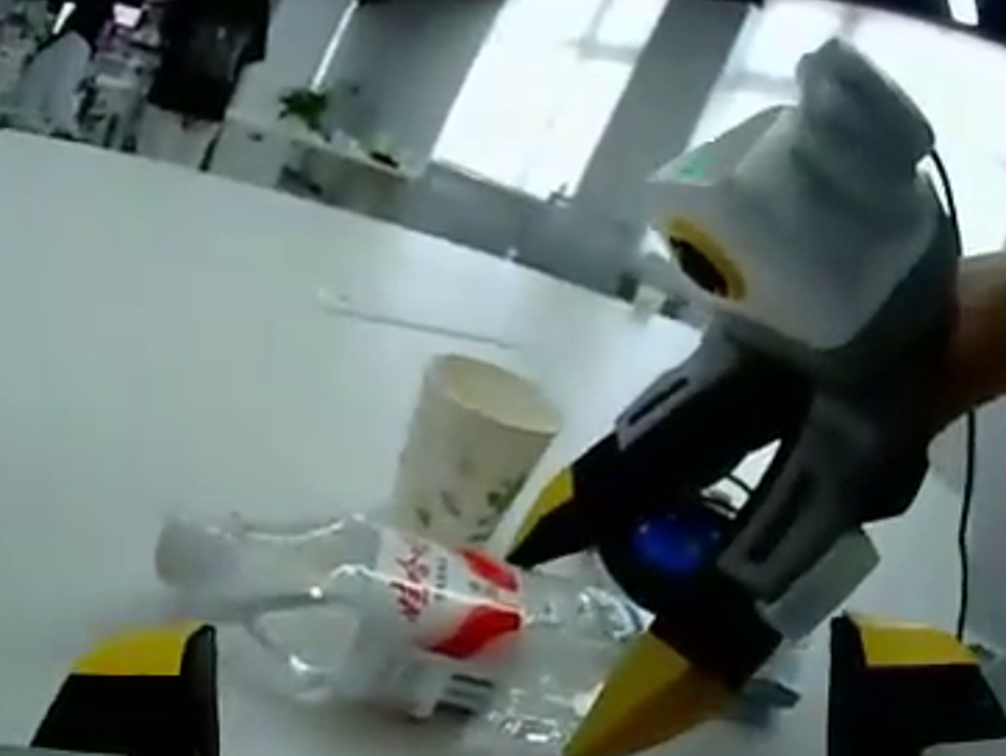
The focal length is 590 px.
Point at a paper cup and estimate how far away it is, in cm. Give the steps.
Position in the image: (482, 426)
Edge pixels: (408, 433), (529, 474)
Span in pixels = √((529 − 408)² + (474 − 433)²) = 128 px
Physical span ≈ 5.6 cm
Distance = focal length × physical span / span in pixels = 590 × 5.6 / 128 = 25.8 cm
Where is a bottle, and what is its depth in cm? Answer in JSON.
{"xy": [365, 612], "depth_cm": 15.3}
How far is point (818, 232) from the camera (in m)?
0.118
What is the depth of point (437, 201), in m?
2.592
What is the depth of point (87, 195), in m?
0.519
